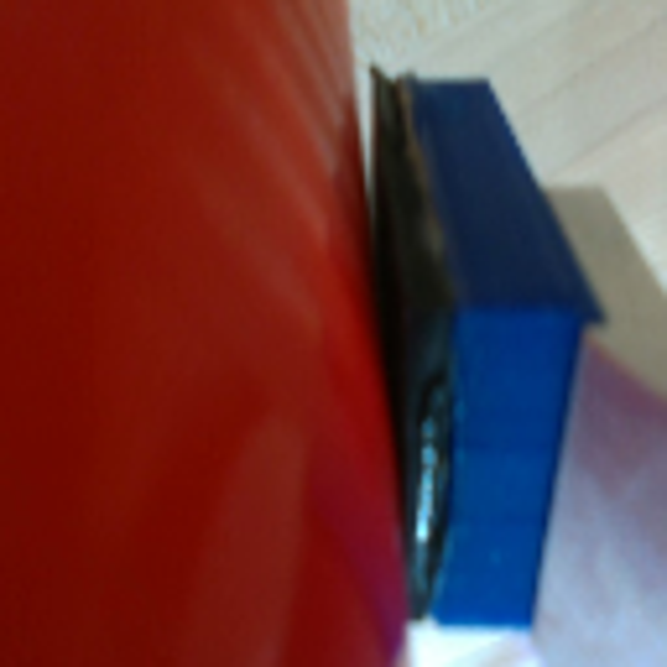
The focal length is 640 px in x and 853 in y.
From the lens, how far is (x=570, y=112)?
0.128 m

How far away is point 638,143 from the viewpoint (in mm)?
136

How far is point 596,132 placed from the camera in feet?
0.436

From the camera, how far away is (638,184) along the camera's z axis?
0.473 feet
